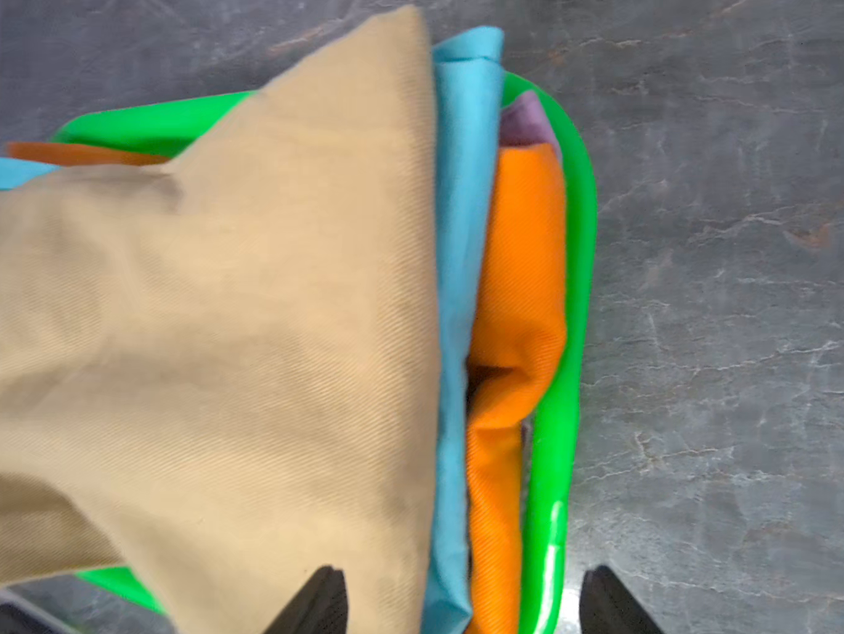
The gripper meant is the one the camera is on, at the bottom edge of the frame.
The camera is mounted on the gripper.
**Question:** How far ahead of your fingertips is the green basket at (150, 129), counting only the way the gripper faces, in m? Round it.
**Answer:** about 0.20 m

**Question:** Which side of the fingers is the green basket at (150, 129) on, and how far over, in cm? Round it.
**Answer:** left: 18 cm

